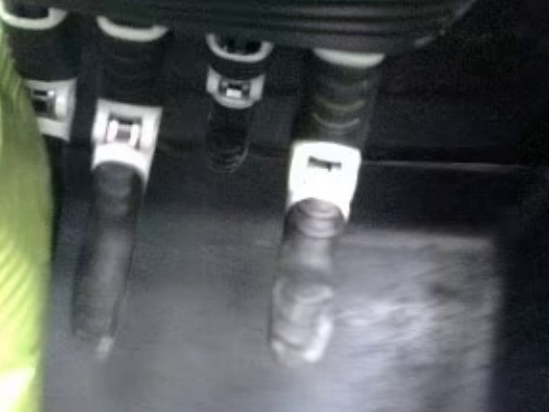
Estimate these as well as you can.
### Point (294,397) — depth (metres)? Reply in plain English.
The distance between the lens and point (294,397) is 0.326m.

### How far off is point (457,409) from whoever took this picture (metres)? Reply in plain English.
Point (457,409) lies at roughly 0.310m from the camera.

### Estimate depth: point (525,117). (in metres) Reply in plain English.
From the viewpoint of this photo, point (525,117) is 0.262m away.

